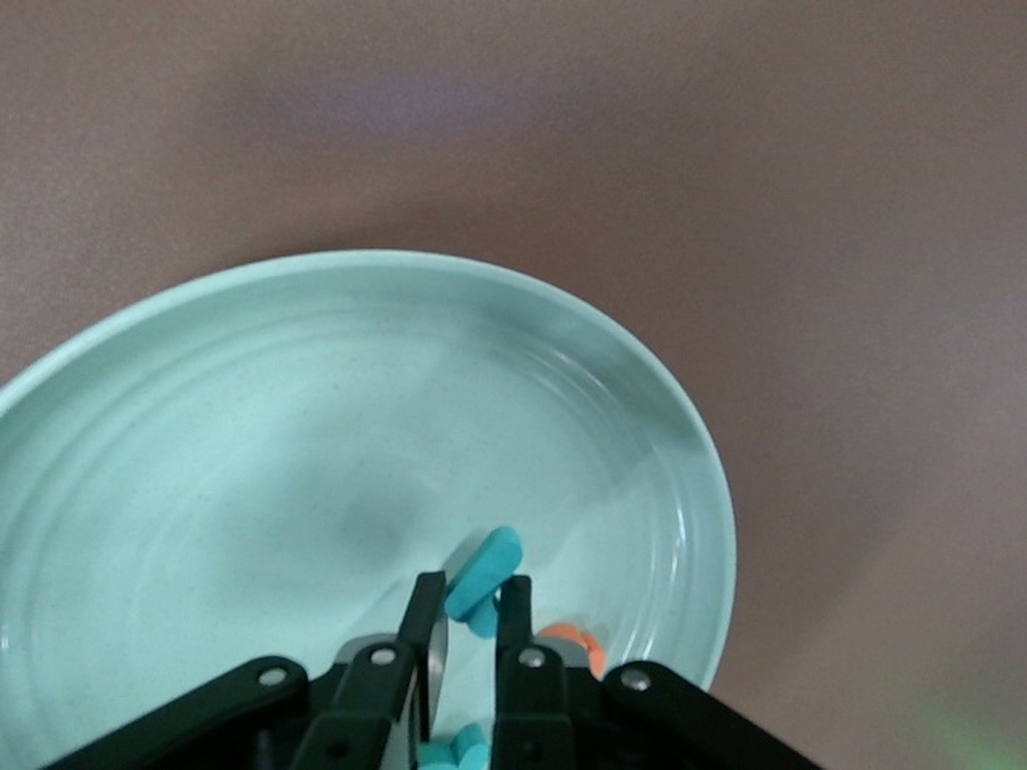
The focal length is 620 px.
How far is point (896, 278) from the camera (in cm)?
19.8
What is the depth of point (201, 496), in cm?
14.6
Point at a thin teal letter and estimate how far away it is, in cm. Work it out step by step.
Pixel: (485, 578)
Edges: (465, 625), (500, 527)
Apparent size = √((500 - 465)² + (625 - 527)²) = 104 px
Physical size ≈ 2.5 cm
Depth = focal length · physical size / apparent size = 620 · 2.5 / 104 = 14.9 cm
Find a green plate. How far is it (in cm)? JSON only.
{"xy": [191, 417], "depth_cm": 13.8}
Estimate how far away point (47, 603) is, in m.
0.14
